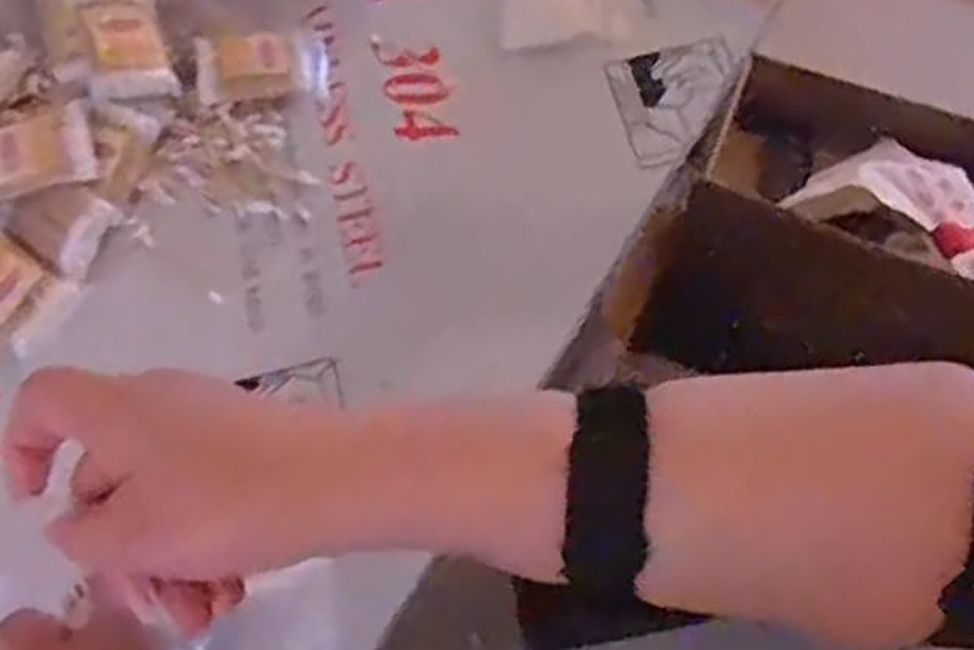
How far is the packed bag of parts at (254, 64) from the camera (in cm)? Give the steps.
Opposite edges: (196, 73), (328, 63)
True size ~ 9.0 cm
Apparent size = sqrt((328 - 196)**2 + (73 - 63)**2) = 132 px
Focal length ~ 1070 px
Distance = focal length * true size / apparent size = 1070 * 9.0 / 132 = 73.0 cm
